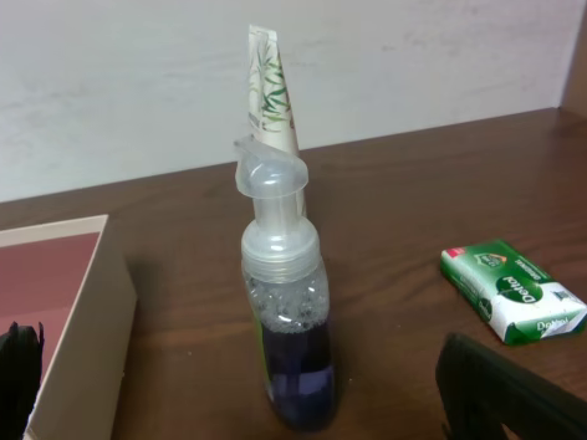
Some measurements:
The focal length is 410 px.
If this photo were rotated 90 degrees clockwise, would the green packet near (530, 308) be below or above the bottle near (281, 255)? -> Below
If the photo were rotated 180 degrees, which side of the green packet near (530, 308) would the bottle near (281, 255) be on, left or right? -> Right
